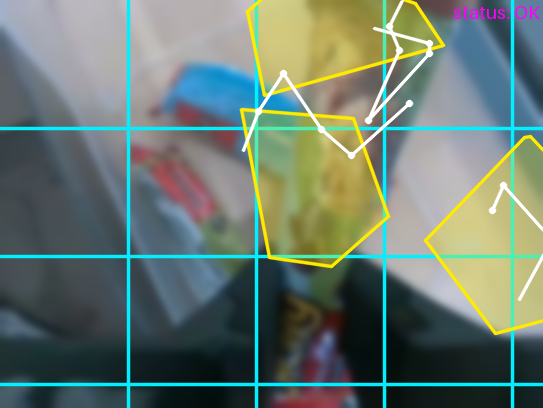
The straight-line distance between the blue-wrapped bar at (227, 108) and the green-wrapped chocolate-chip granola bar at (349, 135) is 0.105 m.
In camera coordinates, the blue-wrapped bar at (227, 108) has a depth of 0.165 m.
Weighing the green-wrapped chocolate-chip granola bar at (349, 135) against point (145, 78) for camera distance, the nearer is the green-wrapped chocolate-chip granola bar at (349, 135).
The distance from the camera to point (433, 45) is 0.066 m.
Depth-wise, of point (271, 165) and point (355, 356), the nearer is point (355, 356).
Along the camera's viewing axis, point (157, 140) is 0.191 m out.
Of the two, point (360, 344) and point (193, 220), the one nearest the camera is point (360, 344).
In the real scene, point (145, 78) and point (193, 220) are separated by 0.091 m, point to point.
